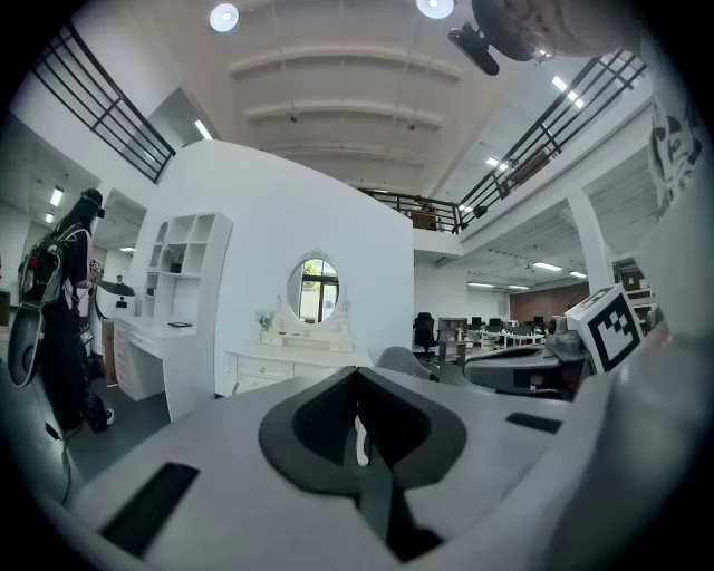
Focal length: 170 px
Query: Tell me how far into the scene the dressing table at column 291, row 363 sits, measured from the camera.
Result: 96 centimeters
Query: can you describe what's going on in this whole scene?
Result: it's a fisheye view from a gripper inside a big, bright indoor space with white walls, a high ceiling and railings up above. there's white furniture along the wall, and someone in dark clothes wearing a backpack stands on the left. further back on the right there's what looks like an office area with desks and chairs.
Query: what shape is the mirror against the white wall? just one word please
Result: oval
Query: Depth of point column 483, row 273 from the viewer?
Result: 456 centimeters
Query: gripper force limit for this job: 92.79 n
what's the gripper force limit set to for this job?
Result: the gripper force limit is 92.79 n.
Query: i need the depth for point column 334, row 184
Result: 165 centimeters
Query: Can you tell me which is farther away, point column 335, row 161 or point column 411, row 206?
Result: point column 335, row 161
